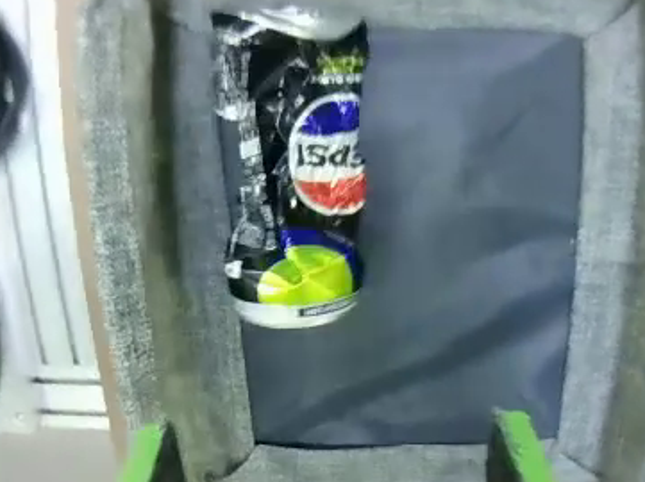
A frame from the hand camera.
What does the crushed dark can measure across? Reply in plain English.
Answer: Around 6.4 centimetres across.
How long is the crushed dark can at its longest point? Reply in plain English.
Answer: About 13.6 centimetres.
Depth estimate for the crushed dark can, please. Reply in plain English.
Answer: 26.3 centimetres, roughly.
